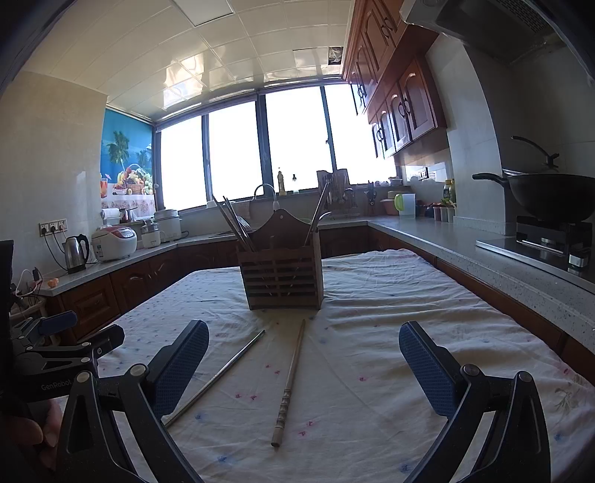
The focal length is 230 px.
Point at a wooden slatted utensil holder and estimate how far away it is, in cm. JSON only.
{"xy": [282, 275], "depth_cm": 40.7}
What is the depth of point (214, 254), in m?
1.59
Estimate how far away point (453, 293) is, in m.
0.36
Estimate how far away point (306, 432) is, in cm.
15.4
